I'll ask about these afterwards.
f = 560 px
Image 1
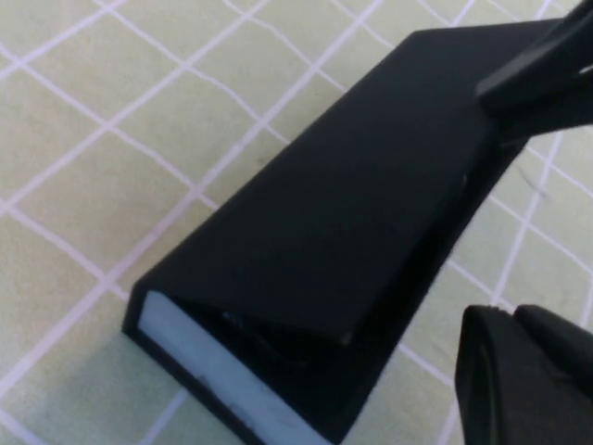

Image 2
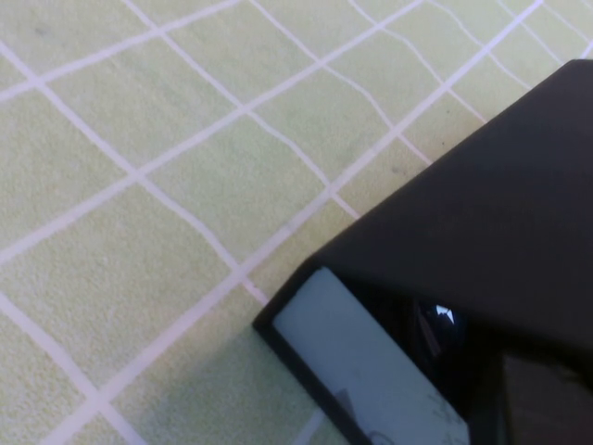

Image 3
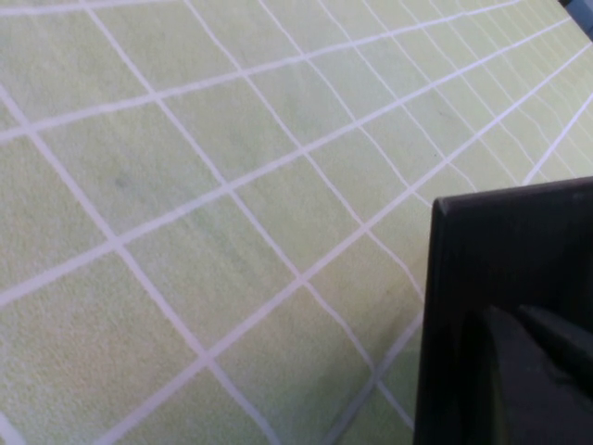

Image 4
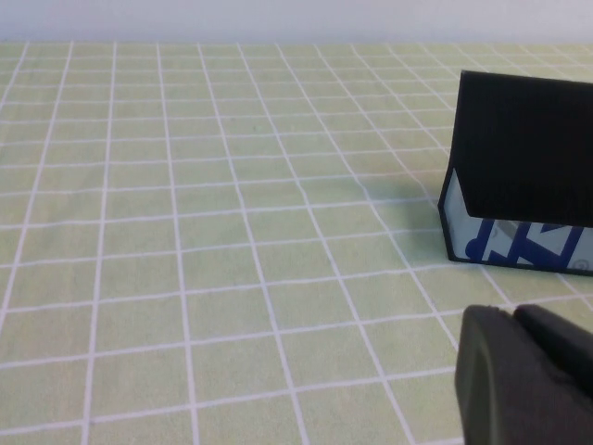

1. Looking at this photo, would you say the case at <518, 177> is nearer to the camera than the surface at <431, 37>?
Yes.
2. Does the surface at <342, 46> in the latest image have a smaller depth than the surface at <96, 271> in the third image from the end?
No.
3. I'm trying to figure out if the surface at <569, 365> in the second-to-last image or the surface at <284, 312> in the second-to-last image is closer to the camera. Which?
The surface at <569, 365> in the second-to-last image.
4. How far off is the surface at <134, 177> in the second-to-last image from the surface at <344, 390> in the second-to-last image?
89mm.
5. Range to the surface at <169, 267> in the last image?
358mm.
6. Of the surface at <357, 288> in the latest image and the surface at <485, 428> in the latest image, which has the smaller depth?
The surface at <485, 428> in the latest image.
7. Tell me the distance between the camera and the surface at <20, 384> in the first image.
154mm.
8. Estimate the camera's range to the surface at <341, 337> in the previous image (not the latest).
178mm.
